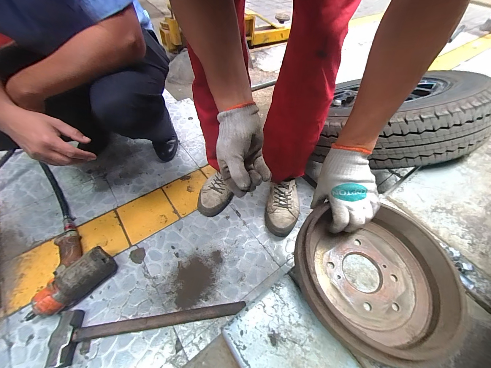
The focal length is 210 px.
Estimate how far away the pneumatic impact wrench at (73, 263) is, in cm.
55.3
